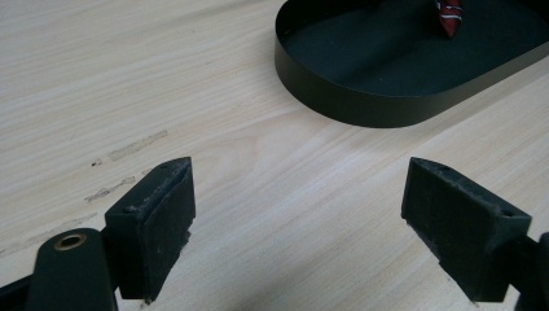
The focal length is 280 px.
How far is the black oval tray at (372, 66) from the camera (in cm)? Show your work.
True size ≈ 21.4 cm
Opposite edges: (276, 64), (531, 64)
Size in pixels = 531 - 276 = 255 px
Depth = focal length × true size / size in pixels = 280 × 21.4 / 255 = 23.5 cm
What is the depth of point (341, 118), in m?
0.204
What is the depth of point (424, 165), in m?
0.088
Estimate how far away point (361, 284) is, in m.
0.144
